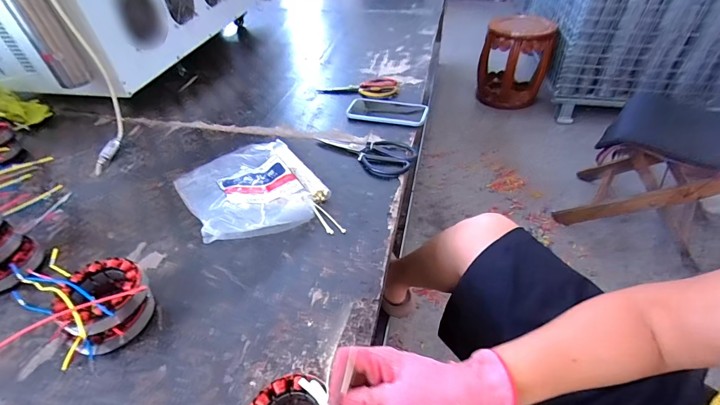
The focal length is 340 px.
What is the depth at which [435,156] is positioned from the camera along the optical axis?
1497 mm

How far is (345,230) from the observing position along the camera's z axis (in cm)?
50.7

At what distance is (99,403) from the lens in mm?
350

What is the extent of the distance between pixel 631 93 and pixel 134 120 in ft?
6.177

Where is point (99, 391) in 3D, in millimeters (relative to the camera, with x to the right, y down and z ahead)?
(-273, 198, 358)

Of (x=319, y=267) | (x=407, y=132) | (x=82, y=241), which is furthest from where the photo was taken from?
(x=407, y=132)

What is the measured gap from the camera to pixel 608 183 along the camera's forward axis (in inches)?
49.48

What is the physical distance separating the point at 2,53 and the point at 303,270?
0.850 meters

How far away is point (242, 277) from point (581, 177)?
139.7 centimetres

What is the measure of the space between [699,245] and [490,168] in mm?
720

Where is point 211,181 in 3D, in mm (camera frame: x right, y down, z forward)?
(-254, -36, 584)

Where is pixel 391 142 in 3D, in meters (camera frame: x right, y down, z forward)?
(0.060, -0.116, 0.660)

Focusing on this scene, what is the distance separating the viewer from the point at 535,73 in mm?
1783

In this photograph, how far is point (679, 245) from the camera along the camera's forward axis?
1073 mm

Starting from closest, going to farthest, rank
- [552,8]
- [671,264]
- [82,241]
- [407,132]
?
[82,241], [407,132], [671,264], [552,8]

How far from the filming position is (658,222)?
117.1 centimetres

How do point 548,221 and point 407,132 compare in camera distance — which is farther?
point 548,221

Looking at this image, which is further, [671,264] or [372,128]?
[671,264]

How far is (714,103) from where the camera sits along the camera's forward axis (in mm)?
1490

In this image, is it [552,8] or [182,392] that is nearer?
[182,392]

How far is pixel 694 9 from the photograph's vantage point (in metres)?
1.301

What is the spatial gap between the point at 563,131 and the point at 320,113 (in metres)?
1.330

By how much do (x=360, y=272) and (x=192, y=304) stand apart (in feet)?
0.706
